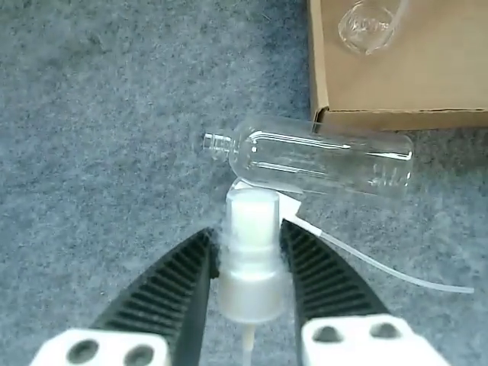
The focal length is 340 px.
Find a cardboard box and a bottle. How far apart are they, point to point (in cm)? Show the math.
Cardboard box: pixel (425, 81), depth ≈ 21.4 cm
Bottle: pixel (273, 152), depth ≈ 21.8 cm
Offset across the image ≈ 10.4 cm
Depth offset = 21.8 − 21.4 = 0.4 cm
Total distance = √(offset across the image² + depth offset²) = √(10.4² + 0.4²) = 10.4 cm
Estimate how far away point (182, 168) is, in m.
0.222
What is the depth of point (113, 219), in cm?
22.1
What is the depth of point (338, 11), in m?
0.227
